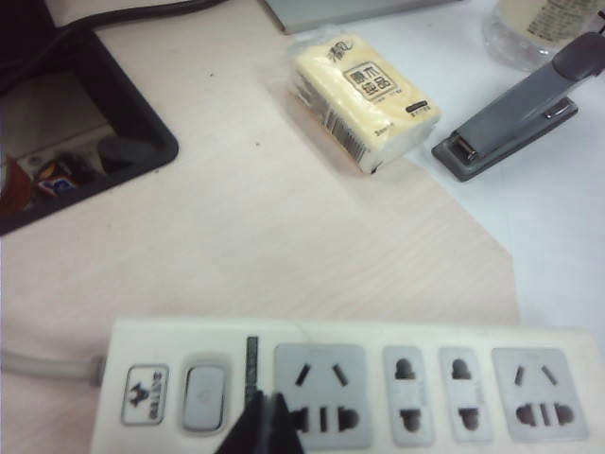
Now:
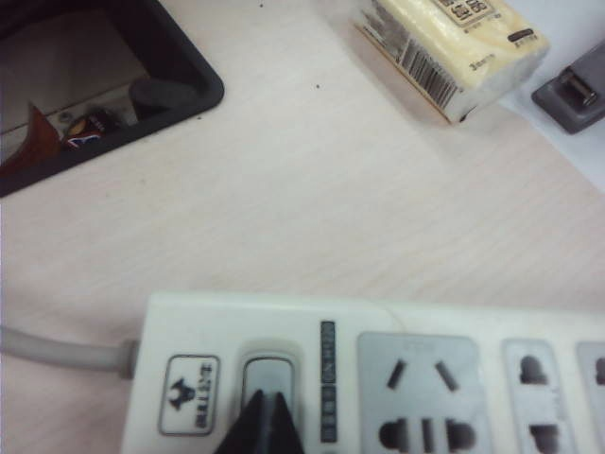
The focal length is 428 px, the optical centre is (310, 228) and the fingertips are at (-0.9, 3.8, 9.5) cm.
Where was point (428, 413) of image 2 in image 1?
[325, 403]
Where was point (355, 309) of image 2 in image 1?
[274, 327]
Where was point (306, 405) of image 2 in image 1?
[233, 400]
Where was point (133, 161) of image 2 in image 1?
[101, 209]
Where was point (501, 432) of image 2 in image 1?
[378, 415]
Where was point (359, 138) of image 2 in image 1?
[290, 187]
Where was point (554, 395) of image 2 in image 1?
[419, 387]
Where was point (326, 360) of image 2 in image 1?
[250, 366]
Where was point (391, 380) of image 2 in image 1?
[299, 379]
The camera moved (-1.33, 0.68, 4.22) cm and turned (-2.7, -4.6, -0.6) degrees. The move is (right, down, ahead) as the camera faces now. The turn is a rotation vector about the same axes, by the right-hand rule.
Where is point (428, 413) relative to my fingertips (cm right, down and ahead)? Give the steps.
Same point in image 1: (325, 403)
Lens distortion: small
With the camera's turn undone = (325, 403) rotated by (2.7, 4.6, 0.6) degrees = (357, 381)
Disparity in x = 357 - 428 = -71 px
Pixels from centre = 357 - 310 = 47 px
Depth = (focal length * move right - pixels from centre * move ahead) / disparity = (428 * (-1.33) - 47 * 4.22) / (-71) = (-569.24 - 198.34) / (-71) = -767.58 / (-71) = 10.8 cm
Right of the camera = (x - centre x) * depth / focal length = (428 - 310) * 10.8 / 428 = 3.0 cm
Down from the camera = (y - centre y) * depth / focal length = (413 - 228) * 10.8 / 428 = 4.7 cm
Offset = (right, down, depth) - fingertips = (3.0, 4.7, 10.8) - (-0.9, 3.8, 9.5) = (3.9, 0.9, 1.3) cm
If I closed now, would that point be between the fingertips? maybe
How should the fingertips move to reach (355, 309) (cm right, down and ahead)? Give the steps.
Same point in image 1: (274, 327)
Lens distortion: small
With the camera's turn undone = (274, 327) rotated by (2.7, 4.6, 0.6) degrees = (308, 305)
Disparity in x = 308 - 355 = -47 px
Pixels from centre = 308 - 310 = -2 px
Depth = (focal length * move right - pixels from centre * move ahead) / disparity = (428 * (-1.33) - (-2) * 4.22) / (-47) = (-569.24 - (-8.44)) / (-47) = -560.8 / (-47) = 11.9 cm
Right of the camera = (x - centre x) * depth / focal length = (355 - 310) * 11.9 / 428 = 1.3 cm
Down from the camera = (y - centre y) * depth / focal length = (309 - 228) * 11.9 / 428 = 2.3 cm
Offset = (right, down, depth) - fingertips = (1.3, 2.3, 11.9) - (-0.9, 3.8, 9.5) = (2.2, -1.5, 2.4) cm
If I closed now, would that point be between the fingertips? no
